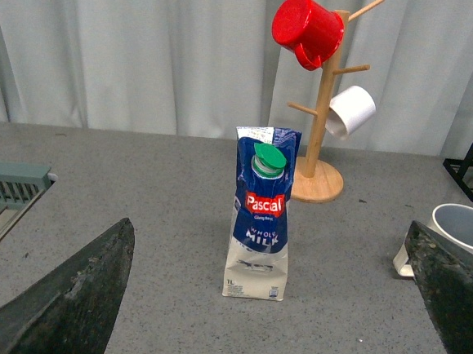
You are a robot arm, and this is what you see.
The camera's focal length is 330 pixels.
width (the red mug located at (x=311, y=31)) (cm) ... 9
